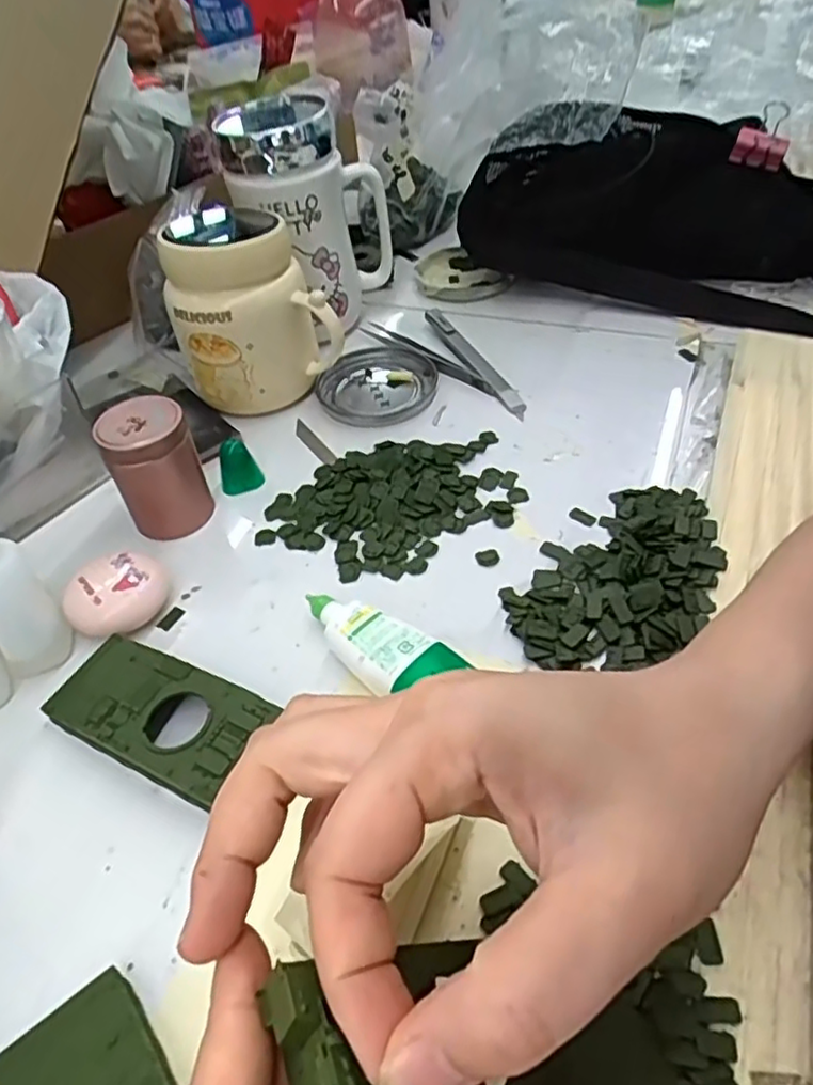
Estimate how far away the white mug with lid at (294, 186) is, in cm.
48.6
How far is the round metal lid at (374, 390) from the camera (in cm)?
47.5
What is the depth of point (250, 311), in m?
0.405
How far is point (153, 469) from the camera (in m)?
0.362
